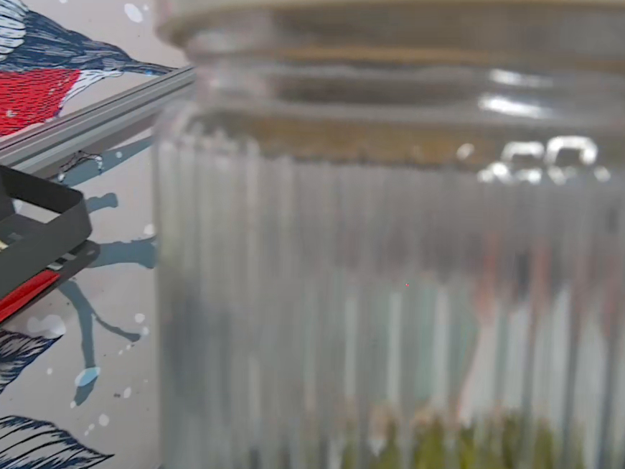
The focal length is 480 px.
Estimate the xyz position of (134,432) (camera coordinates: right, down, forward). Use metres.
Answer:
(-0.225, 0.241, 0.745)

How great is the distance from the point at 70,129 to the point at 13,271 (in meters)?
0.21

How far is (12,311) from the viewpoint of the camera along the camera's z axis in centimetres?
45.9

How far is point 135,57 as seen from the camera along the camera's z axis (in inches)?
28.70

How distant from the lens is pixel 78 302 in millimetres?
685

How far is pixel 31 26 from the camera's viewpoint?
626 mm

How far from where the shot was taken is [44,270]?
0.48 meters

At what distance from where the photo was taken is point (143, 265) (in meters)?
0.75

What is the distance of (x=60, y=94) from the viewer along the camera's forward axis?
0.65 m

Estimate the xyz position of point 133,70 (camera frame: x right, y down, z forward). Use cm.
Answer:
(-24.4, -22.0, 72.7)

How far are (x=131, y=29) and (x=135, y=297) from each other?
0.35 m

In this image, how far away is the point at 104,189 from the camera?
0.70 meters

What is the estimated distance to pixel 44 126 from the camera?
2.020 ft

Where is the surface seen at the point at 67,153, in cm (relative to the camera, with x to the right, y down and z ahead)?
(-26.8, -9.0, 60.7)
